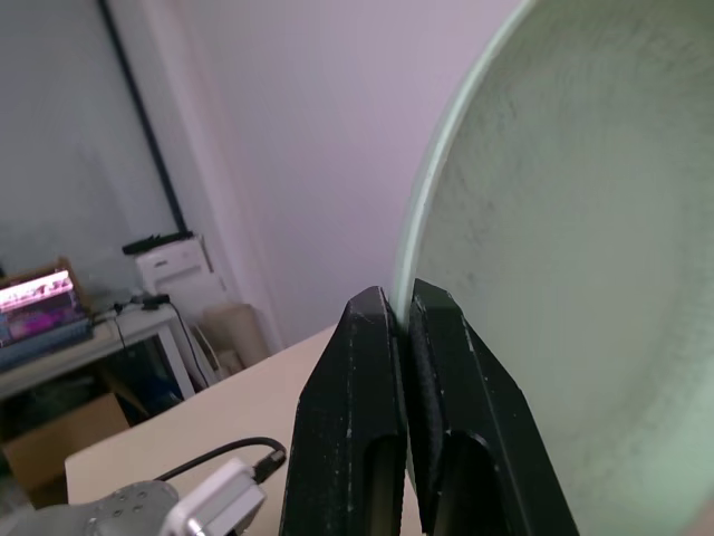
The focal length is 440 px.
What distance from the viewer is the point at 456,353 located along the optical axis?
0.227 ft

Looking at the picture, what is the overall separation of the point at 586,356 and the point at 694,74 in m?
0.093

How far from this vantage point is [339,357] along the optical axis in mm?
68

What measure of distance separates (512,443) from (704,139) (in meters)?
0.141

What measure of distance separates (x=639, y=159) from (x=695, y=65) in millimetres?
31

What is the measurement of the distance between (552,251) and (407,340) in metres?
0.070

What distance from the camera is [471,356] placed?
0.226 ft

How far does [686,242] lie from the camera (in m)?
0.152

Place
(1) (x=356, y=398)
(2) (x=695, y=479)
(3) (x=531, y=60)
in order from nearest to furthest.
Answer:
(1) (x=356, y=398) < (3) (x=531, y=60) < (2) (x=695, y=479)

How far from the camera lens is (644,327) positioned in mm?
153

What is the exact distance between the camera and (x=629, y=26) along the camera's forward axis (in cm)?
11.8

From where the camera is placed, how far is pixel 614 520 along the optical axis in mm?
137

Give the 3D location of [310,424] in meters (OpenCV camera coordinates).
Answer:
(-0.006, 0.022, 0.061)

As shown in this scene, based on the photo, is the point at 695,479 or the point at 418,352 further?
the point at 695,479

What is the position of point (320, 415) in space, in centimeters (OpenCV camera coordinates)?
(-0.4, 2.1, 6.2)

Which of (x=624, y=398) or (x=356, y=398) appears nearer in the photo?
(x=356, y=398)

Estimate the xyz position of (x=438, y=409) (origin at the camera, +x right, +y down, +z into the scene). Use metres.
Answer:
(0.013, 0.021, 0.064)

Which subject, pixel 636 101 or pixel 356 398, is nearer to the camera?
pixel 356 398

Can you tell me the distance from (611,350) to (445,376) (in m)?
0.113

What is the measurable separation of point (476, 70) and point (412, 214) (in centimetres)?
2.9

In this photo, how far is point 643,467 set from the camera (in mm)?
147

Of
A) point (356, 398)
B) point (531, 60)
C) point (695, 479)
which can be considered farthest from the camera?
point (695, 479)

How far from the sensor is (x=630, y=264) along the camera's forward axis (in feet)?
0.476
